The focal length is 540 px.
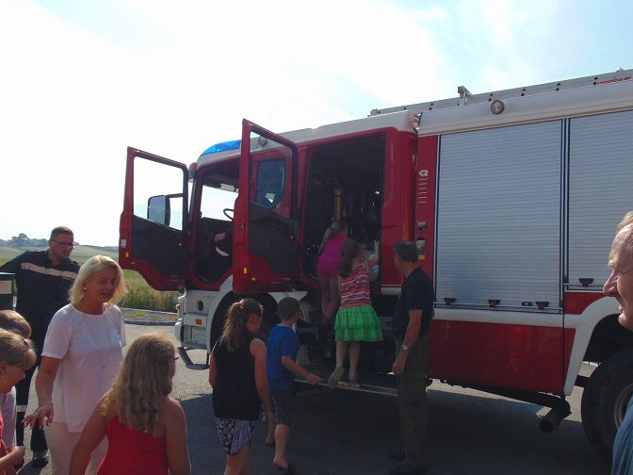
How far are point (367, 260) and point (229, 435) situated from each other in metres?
2.81

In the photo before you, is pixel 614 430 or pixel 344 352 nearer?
pixel 614 430

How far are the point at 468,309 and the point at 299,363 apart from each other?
78.1 inches

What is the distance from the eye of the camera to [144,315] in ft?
55.7

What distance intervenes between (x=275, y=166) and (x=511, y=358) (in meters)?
3.39

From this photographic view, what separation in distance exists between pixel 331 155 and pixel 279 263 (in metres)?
1.53

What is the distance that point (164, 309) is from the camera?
19.0 metres

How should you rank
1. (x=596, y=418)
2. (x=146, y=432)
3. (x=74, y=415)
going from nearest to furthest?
(x=146, y=432), (x=74, y=415), (x=596, y=418)

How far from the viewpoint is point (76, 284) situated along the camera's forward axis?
3.18 m

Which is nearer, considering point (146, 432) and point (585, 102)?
point (146, 432)

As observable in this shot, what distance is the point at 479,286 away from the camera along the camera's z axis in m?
4.81

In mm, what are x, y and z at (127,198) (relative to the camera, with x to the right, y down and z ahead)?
(-2332, -481, 6756)

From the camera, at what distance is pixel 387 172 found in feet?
17.9

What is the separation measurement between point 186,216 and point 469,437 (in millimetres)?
4592

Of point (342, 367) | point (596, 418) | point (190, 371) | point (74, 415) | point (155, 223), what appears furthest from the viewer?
point (190, 371)

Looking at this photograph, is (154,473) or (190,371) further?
(190,371)

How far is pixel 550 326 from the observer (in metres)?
4.42

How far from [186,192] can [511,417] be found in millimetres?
5091

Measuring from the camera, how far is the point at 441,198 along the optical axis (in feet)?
16.8

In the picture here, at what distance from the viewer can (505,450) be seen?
5107 mm

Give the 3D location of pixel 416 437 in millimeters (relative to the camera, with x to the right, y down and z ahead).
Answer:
(840, 1677, 4477)

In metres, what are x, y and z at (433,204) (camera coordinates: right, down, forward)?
(1.12, -0.32, 5.15)

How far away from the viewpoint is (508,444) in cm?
528
